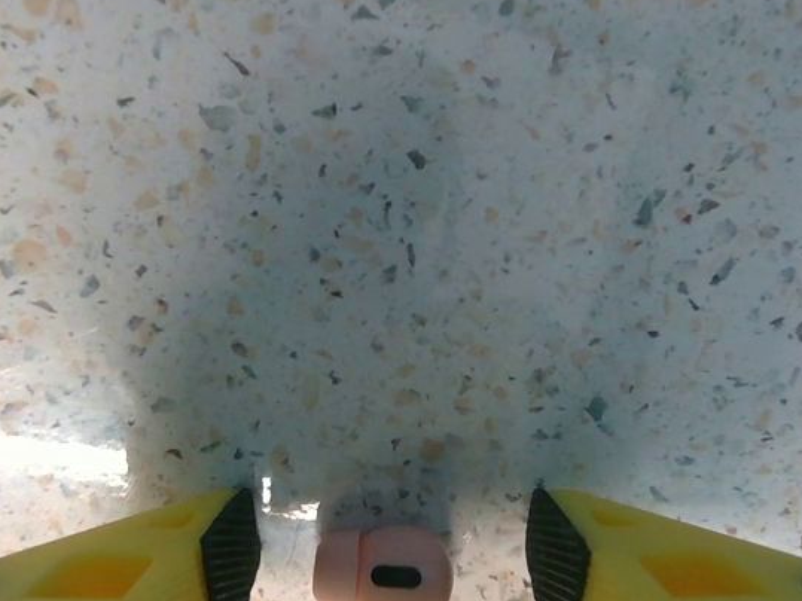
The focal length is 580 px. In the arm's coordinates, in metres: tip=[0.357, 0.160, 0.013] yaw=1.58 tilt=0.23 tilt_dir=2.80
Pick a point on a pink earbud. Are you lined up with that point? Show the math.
Pink earbud: pixel (383, 580)
Where the gripper would land: (390, 518)
Error right in the picture ~ -0.001 m
Error up in the picture ~ -0.006 m
Picture right, in the arm's axes = (cos(yaw), sin(yaw)) = (cos(1.58), sin(1.58)) = (-0.009, 1.000)
Picture up, in the arm's axes = (-sin(yaw), cos(yaw)) = (-1.000, -0.009)
Move = error right * picture right + error up * picture up = -0.001 * (-0.009, 1.000) + (-0.006) * (-1.000, -0.009) = (0.006, -0.001) m
Target = tip + move = (0.357, 0.160) + (0.006, -0.001) = (0.363, 0.159) m
Distance to move = sqrt(0.006**2 + (-0.001)**2) = 0.006 m
Lined up (within 0.02 m)? 0.006 < 0.02, so yes
